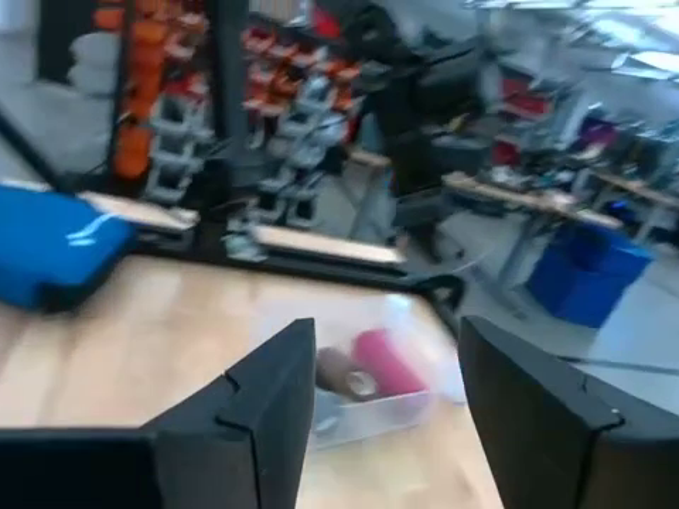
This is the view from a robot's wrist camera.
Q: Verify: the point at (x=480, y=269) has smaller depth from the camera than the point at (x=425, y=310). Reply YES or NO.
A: NO
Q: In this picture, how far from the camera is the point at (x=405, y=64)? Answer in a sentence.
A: The point at (x=405, y=64) sits about 1.5 feet away.
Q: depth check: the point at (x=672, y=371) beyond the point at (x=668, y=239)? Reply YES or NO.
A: NO
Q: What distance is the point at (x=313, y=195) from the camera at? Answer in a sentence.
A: The depth is 7.9 feet.
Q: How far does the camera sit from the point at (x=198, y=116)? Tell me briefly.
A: Looks like 7.1 feet.
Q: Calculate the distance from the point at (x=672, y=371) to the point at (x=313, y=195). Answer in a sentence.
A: They're about 8.6 feet apart.
